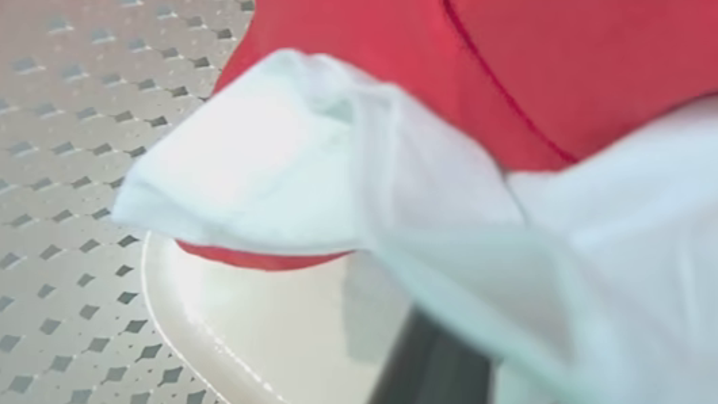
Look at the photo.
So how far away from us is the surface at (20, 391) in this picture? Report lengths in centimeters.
Somewhere near 20.9 cm.

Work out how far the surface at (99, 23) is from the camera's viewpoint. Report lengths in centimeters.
Roughly 17.3 cm from the viewpoint.

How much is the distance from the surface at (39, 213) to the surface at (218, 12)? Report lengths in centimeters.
Around 7.0 cm, point to point.

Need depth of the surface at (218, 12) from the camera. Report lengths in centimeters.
19.4 cm, roughly.

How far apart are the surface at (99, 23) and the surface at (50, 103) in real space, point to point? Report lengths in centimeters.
Around 2.3 cm.

